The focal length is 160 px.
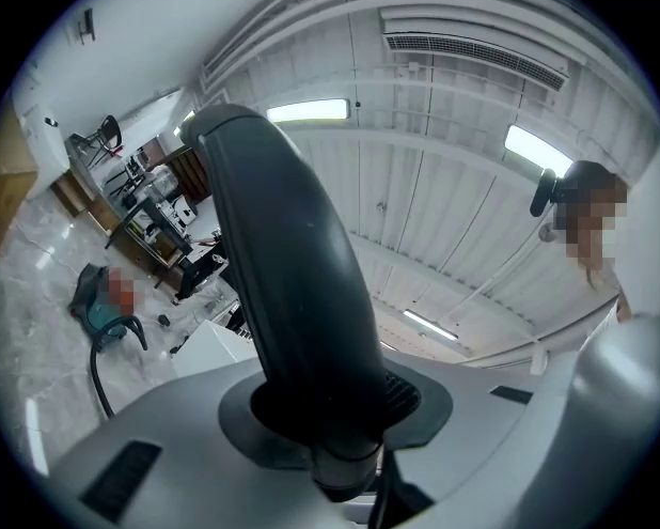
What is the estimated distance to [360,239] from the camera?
107.26 inches

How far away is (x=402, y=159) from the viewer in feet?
4.722

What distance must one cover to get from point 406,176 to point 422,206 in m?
0.398

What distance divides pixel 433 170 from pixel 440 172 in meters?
0.077

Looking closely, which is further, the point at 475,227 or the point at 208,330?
the point at 475,227

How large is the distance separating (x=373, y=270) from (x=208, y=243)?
3.110 meters

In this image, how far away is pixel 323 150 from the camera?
1922 millimetres

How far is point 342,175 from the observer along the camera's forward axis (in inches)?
81.50

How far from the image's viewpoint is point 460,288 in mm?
1972

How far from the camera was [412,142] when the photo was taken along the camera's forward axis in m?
1.140

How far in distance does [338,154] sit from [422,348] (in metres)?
5.678

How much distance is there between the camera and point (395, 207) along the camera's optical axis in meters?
1.932

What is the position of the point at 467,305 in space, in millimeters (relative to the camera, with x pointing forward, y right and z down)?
(2142, 2256, 658)

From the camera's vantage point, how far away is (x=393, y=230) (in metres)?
2.215

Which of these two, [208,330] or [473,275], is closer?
[208,330]

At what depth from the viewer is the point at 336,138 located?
60.04 inches

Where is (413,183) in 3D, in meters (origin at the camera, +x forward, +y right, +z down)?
(1.548, 0.911, -0.891)

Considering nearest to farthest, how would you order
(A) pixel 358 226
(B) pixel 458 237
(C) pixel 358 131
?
(C) pixel 358 131, (B) pixel 458 237, (A) pixel 358 226

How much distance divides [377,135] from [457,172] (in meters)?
0.838

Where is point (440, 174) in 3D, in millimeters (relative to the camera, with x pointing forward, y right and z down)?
(1302, 1089, -895)

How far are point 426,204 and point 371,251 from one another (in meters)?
1.144

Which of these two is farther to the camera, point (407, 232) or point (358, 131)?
point (407, 232)

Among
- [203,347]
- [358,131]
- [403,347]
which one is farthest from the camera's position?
[403,347]
